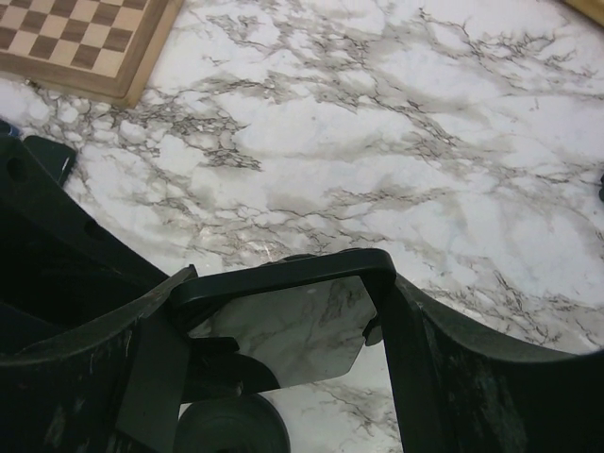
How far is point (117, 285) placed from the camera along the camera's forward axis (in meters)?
0.146

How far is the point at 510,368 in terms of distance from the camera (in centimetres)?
5.1

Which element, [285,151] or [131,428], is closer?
[131,428]

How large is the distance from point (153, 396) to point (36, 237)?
0.069m

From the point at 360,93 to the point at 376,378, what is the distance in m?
0.296

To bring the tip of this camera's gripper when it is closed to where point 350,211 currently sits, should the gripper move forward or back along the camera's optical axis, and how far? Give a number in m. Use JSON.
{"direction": "forward", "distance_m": 0.232}

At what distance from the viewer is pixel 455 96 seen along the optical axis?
1.296 feet

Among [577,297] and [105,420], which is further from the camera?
[577,297]

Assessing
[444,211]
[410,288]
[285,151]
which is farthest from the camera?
[285,151]

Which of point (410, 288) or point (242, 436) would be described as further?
point (242, 436)

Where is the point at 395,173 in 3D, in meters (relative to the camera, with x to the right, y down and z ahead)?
(0.095, -0.057, 0.384)

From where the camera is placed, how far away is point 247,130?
1.360 feet

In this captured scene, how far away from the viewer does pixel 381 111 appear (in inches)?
15.79

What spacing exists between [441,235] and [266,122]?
0.223 metres

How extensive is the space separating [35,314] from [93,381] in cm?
9.1

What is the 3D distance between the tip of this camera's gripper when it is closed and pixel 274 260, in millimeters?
232

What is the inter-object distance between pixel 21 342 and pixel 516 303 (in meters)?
0.368

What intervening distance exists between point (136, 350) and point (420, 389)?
0.072 meters

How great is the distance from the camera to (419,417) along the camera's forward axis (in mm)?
94

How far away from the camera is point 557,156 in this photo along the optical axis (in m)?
0.368

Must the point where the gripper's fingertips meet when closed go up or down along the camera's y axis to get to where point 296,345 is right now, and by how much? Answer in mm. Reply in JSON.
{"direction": "down", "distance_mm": 29}

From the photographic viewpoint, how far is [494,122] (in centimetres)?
38.4

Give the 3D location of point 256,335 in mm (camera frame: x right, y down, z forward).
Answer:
(-18, 41, 141)

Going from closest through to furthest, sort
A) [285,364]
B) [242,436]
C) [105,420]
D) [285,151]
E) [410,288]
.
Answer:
1. [105,420]
2. [410,288]
3. [285,364]
4. [242,436]
5. [285,151]

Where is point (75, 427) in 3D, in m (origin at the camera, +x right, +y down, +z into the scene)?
(-0.043, 0.037, 0.069)

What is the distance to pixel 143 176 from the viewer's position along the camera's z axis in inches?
16.43

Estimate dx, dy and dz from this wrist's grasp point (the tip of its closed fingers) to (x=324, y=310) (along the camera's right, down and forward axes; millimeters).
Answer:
(13, 10, -14)
